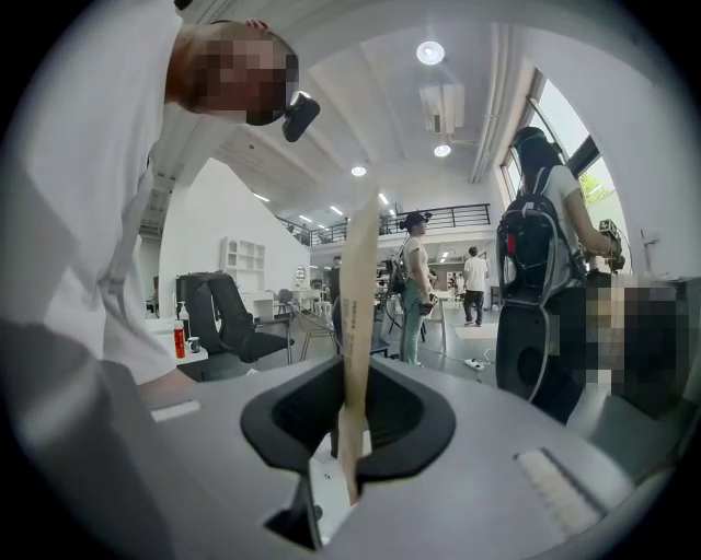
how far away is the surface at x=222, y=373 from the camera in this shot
~50.1 in
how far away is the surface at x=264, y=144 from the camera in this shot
~170.1 in
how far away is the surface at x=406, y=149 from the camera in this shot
~192.5 in
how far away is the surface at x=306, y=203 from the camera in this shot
~290.7 in
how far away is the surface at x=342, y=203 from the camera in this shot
~279.6 in
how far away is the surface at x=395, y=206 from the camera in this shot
~241.3 in
